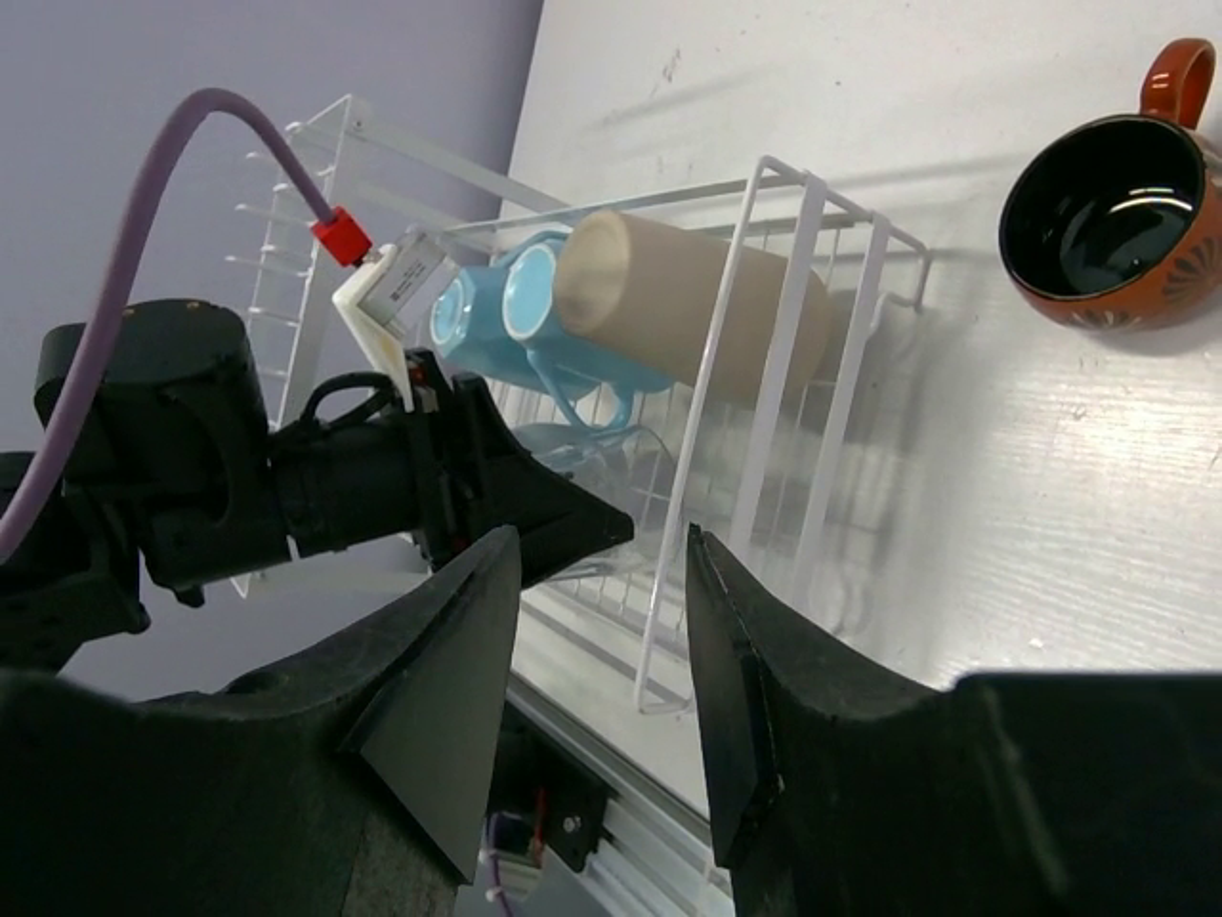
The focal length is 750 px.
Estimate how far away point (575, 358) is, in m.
0.440
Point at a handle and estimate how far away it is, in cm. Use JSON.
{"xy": [1177, 81], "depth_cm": 27.7}
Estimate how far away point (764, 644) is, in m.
0.087
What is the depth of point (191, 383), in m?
0.268
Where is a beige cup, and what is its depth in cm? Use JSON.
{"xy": [638, 281], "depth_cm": 32.8}
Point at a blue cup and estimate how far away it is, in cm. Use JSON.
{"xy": [558, 354], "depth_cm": 43.6}
